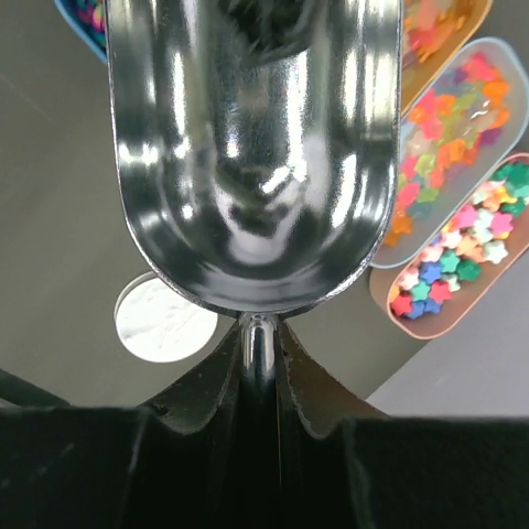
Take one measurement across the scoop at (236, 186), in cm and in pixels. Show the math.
Real size ≈ 6.1 cm
Opposite edges: (120, 186), (395, 186)
Size in the image = 395 − 120 = 275 px
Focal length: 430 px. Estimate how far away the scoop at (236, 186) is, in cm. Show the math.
Depth = focal length × real size ÷ size in the image = 430 × 6.1 ÷ 275 = 9.5 cm
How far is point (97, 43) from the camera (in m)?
0.255
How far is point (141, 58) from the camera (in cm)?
8.9
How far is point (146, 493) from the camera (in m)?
0.030
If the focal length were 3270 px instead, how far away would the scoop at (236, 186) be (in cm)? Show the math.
Depth = focal length × real size ÷ size in the image = 3270 × 6.1 ÷ 275 = 72.5 cm
